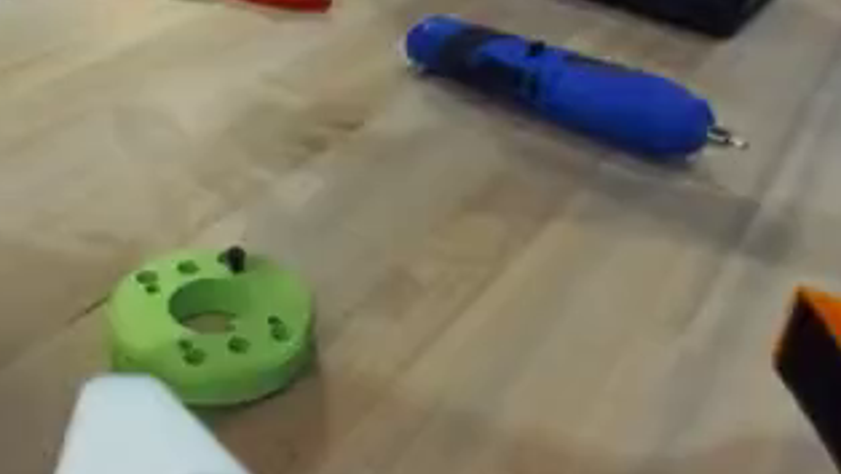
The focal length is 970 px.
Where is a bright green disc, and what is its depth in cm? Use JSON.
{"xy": [231, 295], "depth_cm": 43.3}
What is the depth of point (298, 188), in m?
0.536
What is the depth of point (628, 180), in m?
0.568
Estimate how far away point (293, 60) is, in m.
0.668
